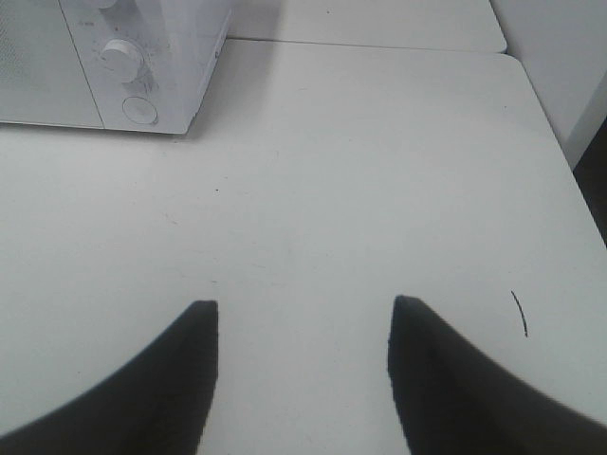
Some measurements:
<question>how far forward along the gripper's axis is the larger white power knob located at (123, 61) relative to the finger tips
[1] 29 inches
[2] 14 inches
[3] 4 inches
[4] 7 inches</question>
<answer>2</answer>
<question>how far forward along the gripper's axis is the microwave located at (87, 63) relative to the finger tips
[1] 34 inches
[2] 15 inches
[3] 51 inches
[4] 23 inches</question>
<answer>2</answer>
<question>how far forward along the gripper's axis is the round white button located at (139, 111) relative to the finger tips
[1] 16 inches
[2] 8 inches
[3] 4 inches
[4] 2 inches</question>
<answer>1</answer>
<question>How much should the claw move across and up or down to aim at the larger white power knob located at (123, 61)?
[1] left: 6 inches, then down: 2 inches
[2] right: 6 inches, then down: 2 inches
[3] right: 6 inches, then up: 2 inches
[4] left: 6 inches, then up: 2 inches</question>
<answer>4</answer>
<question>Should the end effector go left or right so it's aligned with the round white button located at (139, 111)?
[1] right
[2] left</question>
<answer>2</answer>
